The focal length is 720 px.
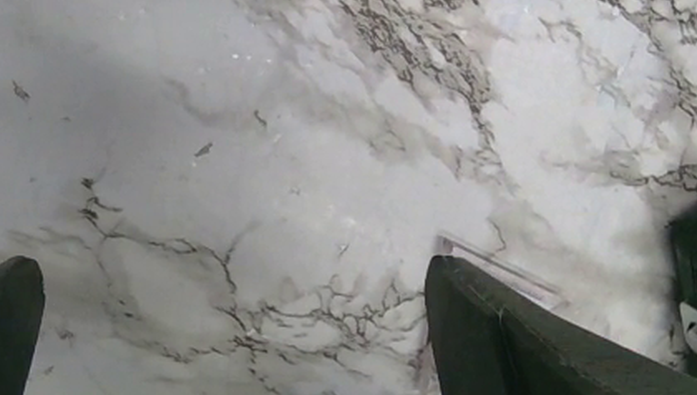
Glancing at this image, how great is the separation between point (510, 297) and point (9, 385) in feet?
0.290

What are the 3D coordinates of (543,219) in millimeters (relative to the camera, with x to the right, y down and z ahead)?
(74, 8, 286)

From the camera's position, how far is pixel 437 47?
0.234 metres

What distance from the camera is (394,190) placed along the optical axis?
0.824 ft

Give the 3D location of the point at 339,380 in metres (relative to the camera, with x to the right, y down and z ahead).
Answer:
(-0.004, 0.071, 0.280)

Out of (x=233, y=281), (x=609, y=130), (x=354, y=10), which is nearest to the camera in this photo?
(x=354, y=10)

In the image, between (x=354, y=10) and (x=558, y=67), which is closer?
(x=354, y=10)

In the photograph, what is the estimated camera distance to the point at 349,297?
26.4cm

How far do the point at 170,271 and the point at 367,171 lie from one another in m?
0.073

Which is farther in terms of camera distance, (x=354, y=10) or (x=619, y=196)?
(x=619, y=196)

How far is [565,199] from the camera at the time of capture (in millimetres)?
286

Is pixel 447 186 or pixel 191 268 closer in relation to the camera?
pixel 191 268

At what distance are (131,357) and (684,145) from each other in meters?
0.228

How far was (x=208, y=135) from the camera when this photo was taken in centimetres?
21.4

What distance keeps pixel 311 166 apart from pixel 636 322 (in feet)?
0.611

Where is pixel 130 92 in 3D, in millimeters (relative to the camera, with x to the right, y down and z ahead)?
(-62, -30, 199)

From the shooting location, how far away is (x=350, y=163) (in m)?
0.239

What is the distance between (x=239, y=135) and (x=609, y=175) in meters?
0.152

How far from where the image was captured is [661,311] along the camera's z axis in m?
0.341

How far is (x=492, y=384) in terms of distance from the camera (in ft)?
0.369

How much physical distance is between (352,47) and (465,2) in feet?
0.131

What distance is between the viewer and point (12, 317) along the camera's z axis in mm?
124

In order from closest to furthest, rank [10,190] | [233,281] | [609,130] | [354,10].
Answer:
1. [10,190]
2. [354,10]
3. [233,281]
4. [609,130]
